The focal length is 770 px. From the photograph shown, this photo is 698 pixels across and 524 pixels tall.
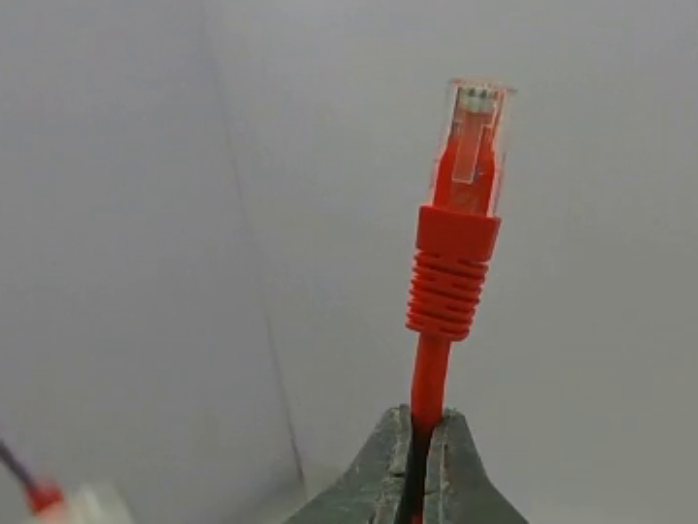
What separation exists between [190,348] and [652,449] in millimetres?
564

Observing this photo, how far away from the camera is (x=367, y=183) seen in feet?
2.861

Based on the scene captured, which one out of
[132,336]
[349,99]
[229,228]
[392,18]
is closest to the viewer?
[392,18]

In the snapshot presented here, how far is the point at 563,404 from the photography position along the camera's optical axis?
0.767 m

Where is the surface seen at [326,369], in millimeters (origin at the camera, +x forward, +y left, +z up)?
(1016, 28, -143)

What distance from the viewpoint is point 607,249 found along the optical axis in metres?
0.682

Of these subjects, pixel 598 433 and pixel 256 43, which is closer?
pixel 598 433

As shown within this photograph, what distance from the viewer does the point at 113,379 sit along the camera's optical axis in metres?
0.898

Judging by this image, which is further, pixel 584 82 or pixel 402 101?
pixel 402 101

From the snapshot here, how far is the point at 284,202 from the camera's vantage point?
38.53 inches

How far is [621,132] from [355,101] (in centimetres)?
31.1

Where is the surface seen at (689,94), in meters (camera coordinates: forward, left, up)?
(0.592, -0.271, 0.135)

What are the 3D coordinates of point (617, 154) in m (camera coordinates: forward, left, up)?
(0.650, -0.234, 0.094)

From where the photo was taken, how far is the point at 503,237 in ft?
2.505

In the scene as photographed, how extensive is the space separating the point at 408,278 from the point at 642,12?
1.261 ft

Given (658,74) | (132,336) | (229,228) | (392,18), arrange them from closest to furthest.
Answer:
(658,74) → (392,18) → (132,336) → (229,228)

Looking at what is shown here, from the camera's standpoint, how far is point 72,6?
84.7 cm

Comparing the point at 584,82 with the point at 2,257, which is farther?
the point at 2,257

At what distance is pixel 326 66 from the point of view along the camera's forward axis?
866mm

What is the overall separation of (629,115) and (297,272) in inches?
19.40

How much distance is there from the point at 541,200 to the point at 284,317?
44.3 cm

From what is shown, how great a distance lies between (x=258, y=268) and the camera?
1.051 m

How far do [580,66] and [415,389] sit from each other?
58.4cm
